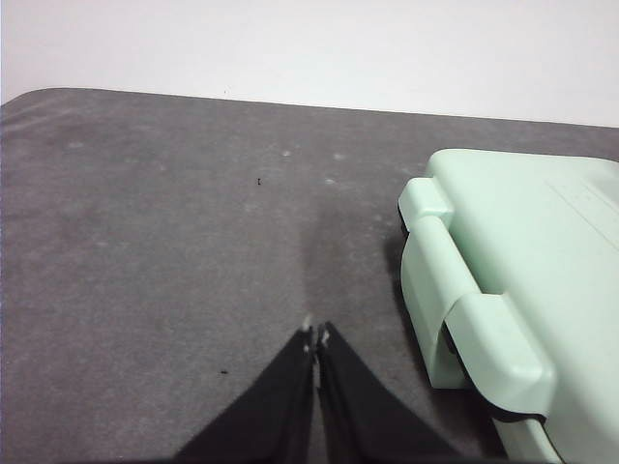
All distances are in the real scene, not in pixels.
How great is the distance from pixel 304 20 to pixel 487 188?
1.520ft

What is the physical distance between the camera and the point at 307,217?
15.94 inches

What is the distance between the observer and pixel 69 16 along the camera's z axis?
0.612m

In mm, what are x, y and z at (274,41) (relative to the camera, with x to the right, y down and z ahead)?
(-62, -281, 646)

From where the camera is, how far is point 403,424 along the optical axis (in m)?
0.073

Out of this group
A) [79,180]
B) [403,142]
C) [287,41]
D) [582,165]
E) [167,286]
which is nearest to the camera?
[167,286]

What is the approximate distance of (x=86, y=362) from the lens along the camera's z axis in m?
0.251

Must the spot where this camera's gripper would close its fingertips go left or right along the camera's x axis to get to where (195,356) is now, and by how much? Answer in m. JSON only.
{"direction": "left", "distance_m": 0.073}

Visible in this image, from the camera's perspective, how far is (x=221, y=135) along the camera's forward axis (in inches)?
21.79

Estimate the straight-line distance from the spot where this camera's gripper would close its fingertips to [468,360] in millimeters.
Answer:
98

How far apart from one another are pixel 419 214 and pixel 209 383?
16.2 cm

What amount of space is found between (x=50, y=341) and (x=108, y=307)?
38 mm

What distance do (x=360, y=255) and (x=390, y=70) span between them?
422 millimetres

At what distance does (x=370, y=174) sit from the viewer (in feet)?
1.636

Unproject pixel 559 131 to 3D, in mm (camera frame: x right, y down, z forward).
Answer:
(378, -157, 689)

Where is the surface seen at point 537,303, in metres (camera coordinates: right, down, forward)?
(0.097, 0.031, 0.195)

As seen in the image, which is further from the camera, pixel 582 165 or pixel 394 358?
pixel 582 165

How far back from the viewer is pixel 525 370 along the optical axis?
171 millimetres

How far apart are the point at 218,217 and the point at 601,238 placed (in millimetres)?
286

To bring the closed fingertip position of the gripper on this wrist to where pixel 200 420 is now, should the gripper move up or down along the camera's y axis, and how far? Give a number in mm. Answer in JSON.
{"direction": "down", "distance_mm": 67}

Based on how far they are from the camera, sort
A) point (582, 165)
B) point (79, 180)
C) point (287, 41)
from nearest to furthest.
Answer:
point (582, 165) → point (79, 180) → point (287, 41)

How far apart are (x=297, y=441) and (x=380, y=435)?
2.4 cm

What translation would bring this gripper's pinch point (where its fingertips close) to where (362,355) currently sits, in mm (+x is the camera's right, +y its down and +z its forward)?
(27, 47, 150)

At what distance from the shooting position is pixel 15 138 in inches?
19.40

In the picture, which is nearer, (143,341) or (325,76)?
(143,341)

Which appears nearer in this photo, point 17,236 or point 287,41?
point 17,236

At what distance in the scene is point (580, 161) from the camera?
33.7 cm
